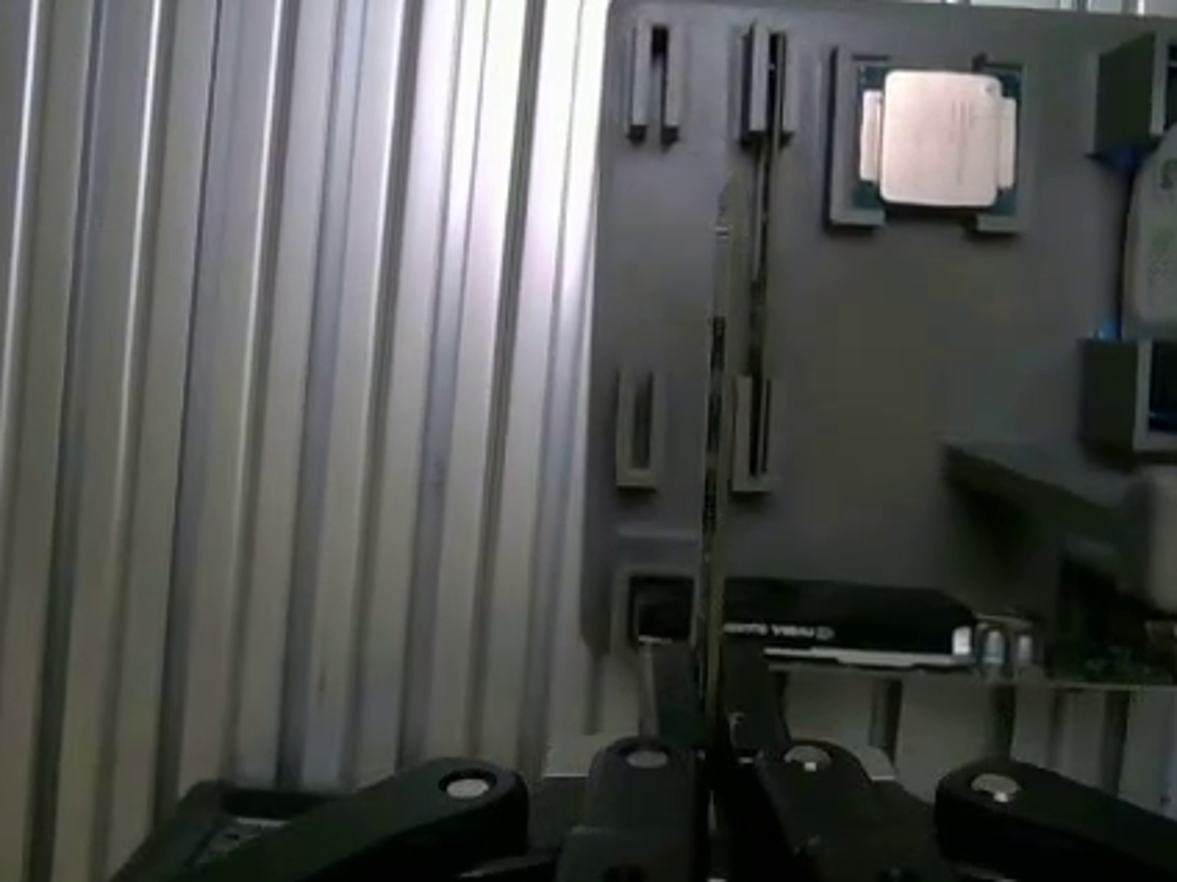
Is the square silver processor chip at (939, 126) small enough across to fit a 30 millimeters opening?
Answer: no
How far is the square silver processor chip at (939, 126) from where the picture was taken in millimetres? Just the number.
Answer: 341
